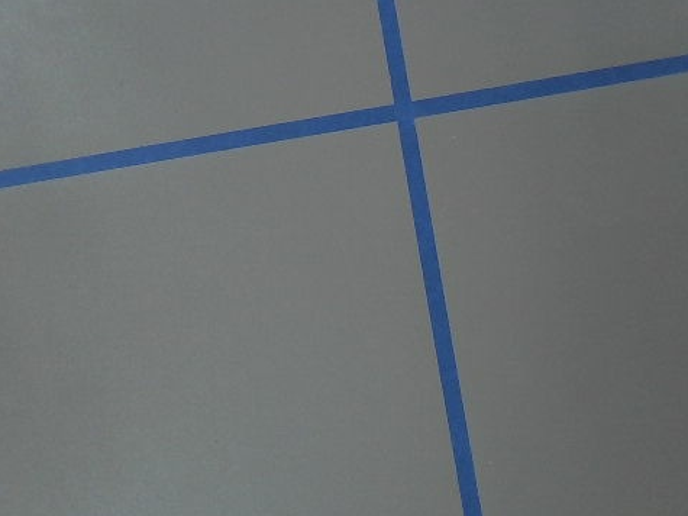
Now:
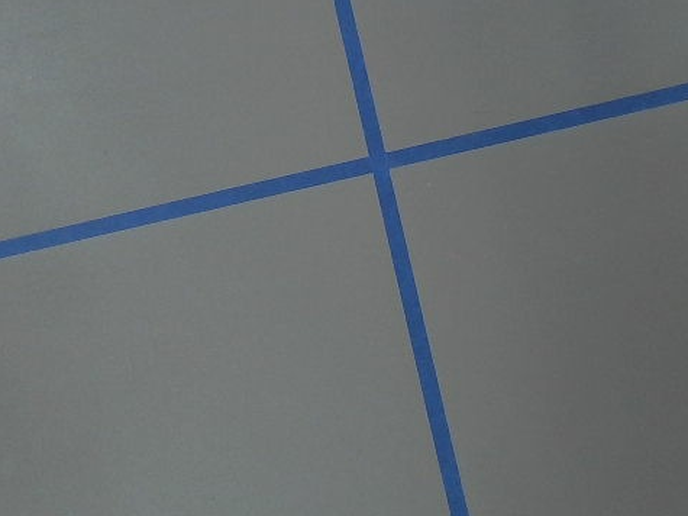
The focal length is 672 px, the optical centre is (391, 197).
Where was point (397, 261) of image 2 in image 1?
[417, 214]
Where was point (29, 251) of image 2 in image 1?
[38, 181]
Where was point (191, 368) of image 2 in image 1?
[200, 311]
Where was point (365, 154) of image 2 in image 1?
[390, 101]
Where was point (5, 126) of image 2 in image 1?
[17, 51]
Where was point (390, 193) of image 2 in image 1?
[414, 143]
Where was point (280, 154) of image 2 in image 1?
[302, 96]
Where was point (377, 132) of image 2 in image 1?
[404, 79]
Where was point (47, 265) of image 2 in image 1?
[55, 197]
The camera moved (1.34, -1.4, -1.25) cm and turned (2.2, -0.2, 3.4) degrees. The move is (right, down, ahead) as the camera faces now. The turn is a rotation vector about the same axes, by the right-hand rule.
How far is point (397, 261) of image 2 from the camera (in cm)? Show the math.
Same point in image 1: (417, 214)
Lens distortion: small
Without the rotation = (417, 214) rotated by (-2.2, 0.2, -3.4) degrees = (421, 238)
Disparity in x = 421 - 397 = 24 px
Pixels from centre = 421 - 391 = 30 px
Depth = (focal length * move right - pixels from centre * move ahead) / disparity = (672 * 1.34 - 30 * (-1.25)) / 24 = (900.48 - (-37.5)) / 24 = 937.98 / 24 = 39.1 cm
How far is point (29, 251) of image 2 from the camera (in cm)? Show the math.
Same point in image 1: (38, 181)
Lens distortion: small
Without the rotation = (38, 181) rotated by (-2.2, 0.2, -3.4) degrees = (41, 228)
Disparity in y = 228 - 251 = -23 px
Pixels from centre = 228 - 197 = 31 px
Depth = (focal length * move down - pixels from centre * move ahead) / disparity = (672 * (-1.4) - 31 * (-1.25)) / (-23) = (-940.8 - (-38.75)) / (-23) = -902.05 / (-23) = 39.2 cm
